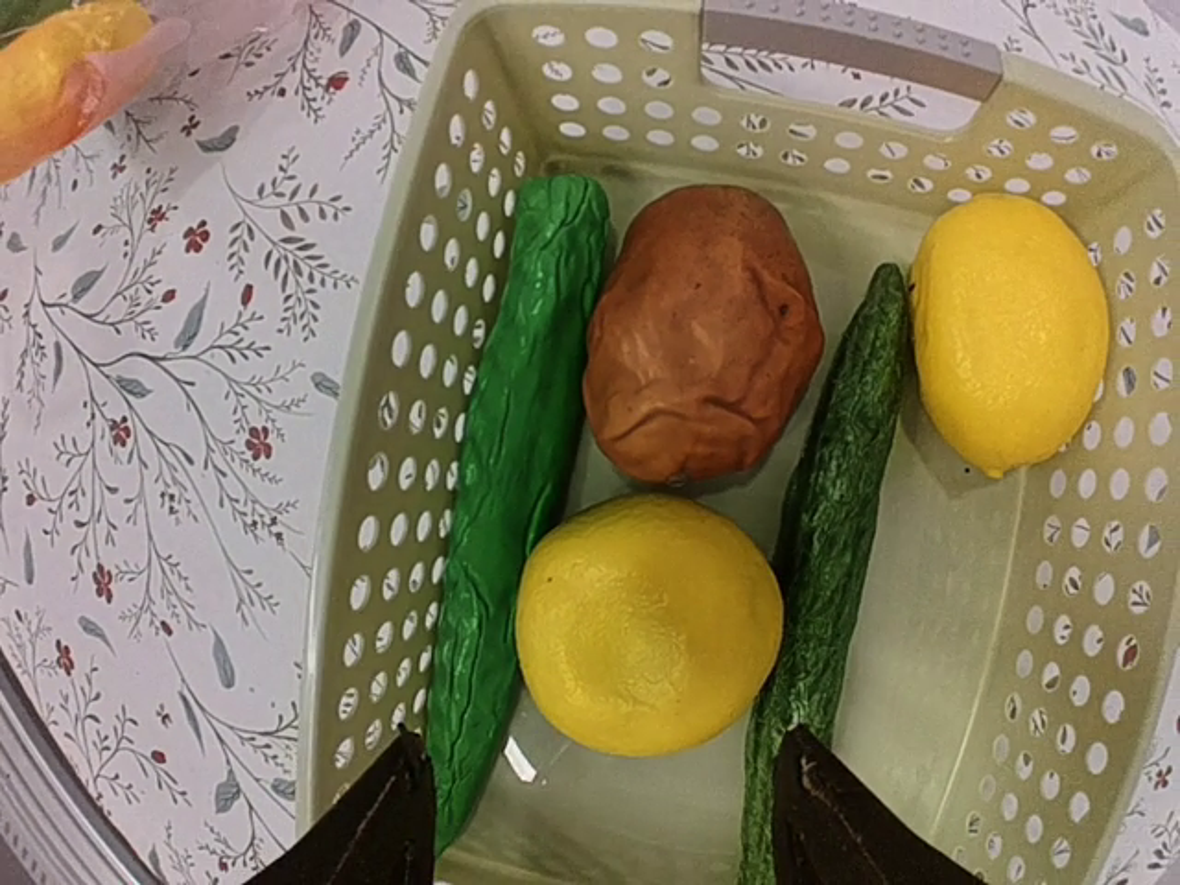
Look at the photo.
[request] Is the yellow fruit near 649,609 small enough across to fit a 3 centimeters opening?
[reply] Nope.
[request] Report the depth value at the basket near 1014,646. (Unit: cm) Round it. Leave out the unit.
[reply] 17
